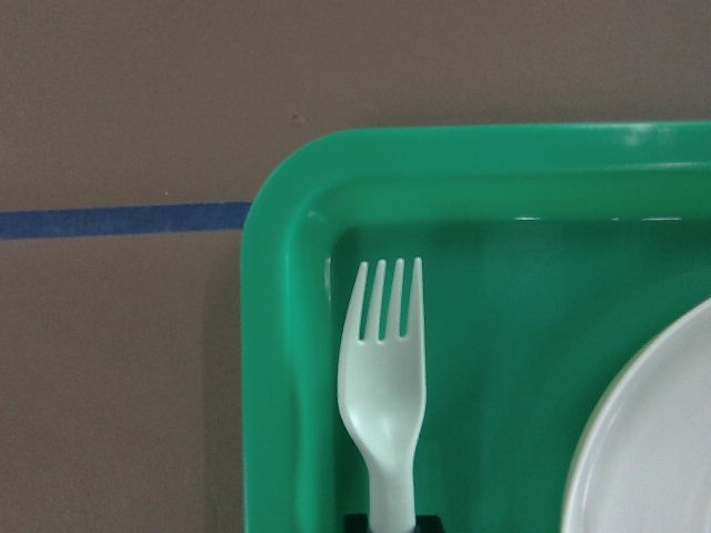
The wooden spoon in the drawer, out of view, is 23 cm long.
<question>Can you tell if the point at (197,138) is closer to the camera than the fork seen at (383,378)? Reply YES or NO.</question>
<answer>NO</answer>
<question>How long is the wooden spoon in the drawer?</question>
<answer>23 cm</answer>
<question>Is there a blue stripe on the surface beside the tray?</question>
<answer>Yes, there is.</answer>
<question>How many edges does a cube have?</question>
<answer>A cube has twelve edges.</answer>
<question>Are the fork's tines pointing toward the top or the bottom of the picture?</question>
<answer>Toward the top</answer>
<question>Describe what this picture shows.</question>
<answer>A white fork and part of a round white dish sit in a green tray on a brownish surface marked with a blue stripe.</answer>
